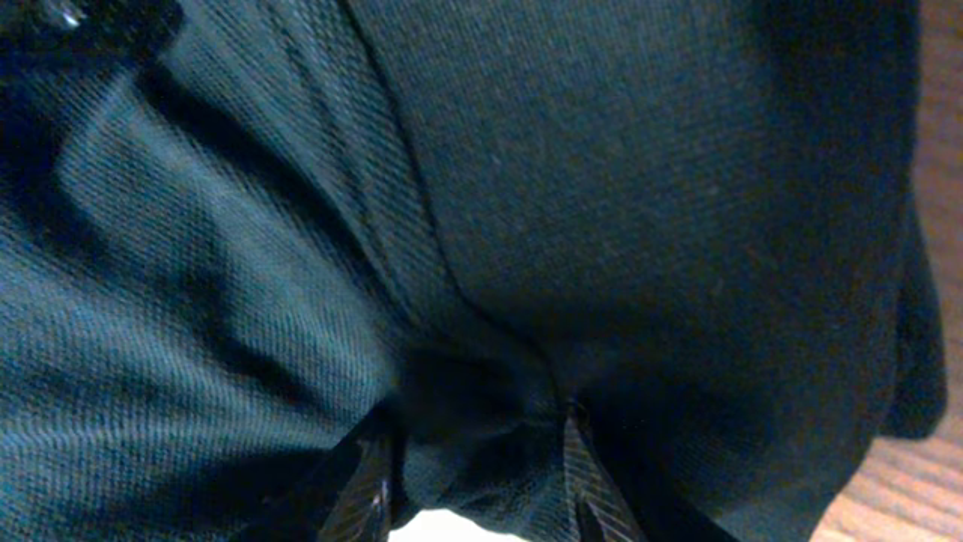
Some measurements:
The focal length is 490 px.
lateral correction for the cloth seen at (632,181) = right
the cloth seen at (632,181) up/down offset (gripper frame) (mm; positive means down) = -52
